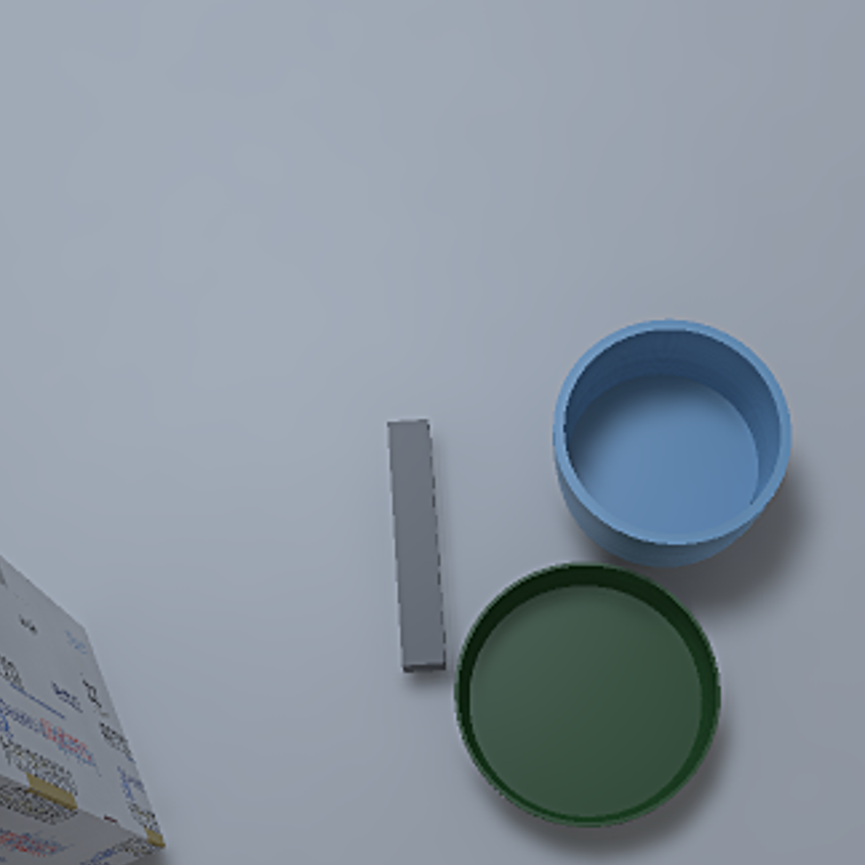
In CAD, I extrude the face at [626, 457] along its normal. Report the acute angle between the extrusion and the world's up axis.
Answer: About 0°.
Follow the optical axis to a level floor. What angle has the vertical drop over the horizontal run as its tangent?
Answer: About 70°.
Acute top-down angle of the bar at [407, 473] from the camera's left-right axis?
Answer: About 86°.
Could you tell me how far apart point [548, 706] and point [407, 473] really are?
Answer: About 10.5 centimetres.
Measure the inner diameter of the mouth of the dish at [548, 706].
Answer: About 9.6 centimetres.
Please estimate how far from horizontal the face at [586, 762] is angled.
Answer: About 0°.
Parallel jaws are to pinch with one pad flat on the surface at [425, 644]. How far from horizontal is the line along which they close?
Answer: About 90°.
